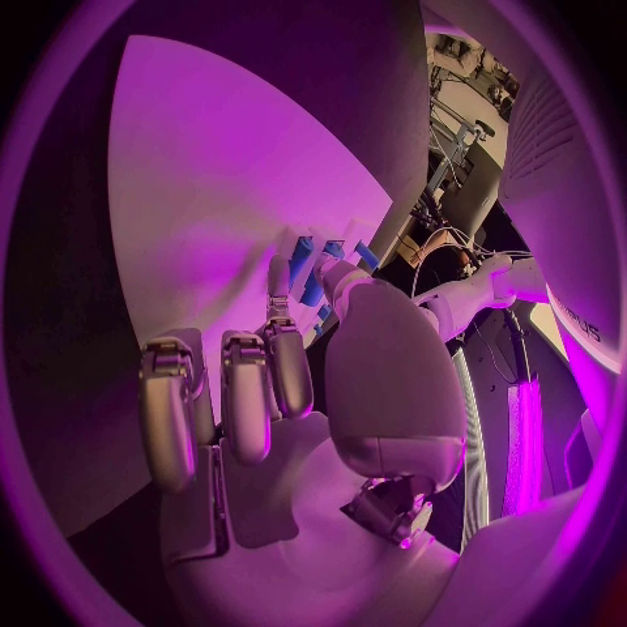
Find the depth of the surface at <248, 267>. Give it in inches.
4.8 in
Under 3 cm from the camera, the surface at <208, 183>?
no
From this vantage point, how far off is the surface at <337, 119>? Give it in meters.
0.092 m
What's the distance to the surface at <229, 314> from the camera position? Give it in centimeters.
13.4 cm
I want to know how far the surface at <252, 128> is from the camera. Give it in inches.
2.4 in
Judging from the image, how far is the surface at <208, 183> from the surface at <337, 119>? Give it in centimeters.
9.3 cm
